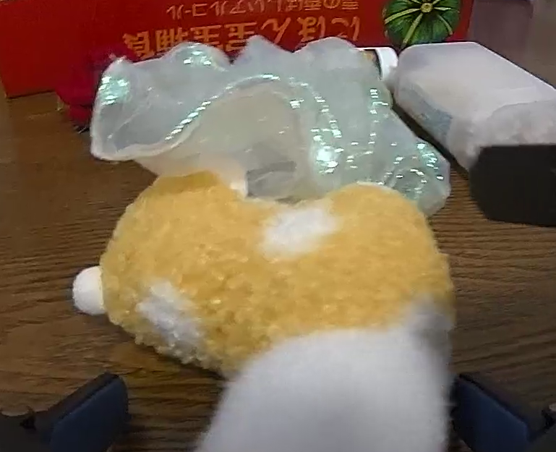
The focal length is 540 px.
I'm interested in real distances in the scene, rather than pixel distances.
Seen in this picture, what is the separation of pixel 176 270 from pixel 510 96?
185mm

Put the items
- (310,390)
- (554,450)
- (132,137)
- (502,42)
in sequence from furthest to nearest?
(502,42) → (132,137) → (310,390) → (554,450)

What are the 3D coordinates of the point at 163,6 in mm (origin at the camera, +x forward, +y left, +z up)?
(306, 70, 134)

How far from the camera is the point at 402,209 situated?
14.0 centimetres

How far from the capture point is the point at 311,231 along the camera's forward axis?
0.444 feet

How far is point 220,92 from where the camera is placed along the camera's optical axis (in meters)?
0.139

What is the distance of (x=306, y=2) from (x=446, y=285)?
24.4 cm

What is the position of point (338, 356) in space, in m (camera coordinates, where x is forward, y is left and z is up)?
(0.115, -0.013, -0.028)

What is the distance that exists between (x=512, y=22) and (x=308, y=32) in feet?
0.826

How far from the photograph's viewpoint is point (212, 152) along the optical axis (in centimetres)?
14.5

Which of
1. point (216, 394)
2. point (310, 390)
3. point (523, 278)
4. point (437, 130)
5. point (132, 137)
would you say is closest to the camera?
point (310, 390)

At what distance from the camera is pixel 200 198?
148mm

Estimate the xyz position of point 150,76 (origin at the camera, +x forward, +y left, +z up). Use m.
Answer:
(0.146, 0.036, 0.042)

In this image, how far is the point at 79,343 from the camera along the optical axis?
17.7cm

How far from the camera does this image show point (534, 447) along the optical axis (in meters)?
0.078

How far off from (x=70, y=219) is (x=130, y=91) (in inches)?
4.19

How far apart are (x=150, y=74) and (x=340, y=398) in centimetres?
10.1

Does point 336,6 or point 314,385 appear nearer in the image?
point 314,385

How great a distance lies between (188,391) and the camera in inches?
6.41

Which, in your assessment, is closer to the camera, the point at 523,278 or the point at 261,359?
the point at 261,359

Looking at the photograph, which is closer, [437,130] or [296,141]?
[296,141]

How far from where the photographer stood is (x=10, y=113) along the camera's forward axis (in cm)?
30.9
